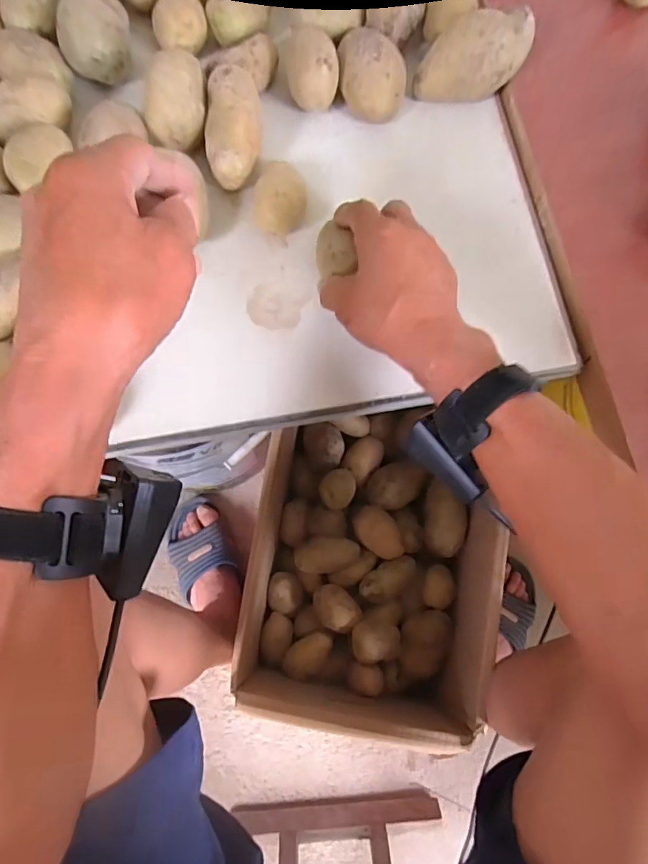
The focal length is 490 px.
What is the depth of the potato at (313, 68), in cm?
44.5
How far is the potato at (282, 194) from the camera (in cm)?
42.4
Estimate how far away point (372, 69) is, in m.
0.425
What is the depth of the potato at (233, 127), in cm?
42.3
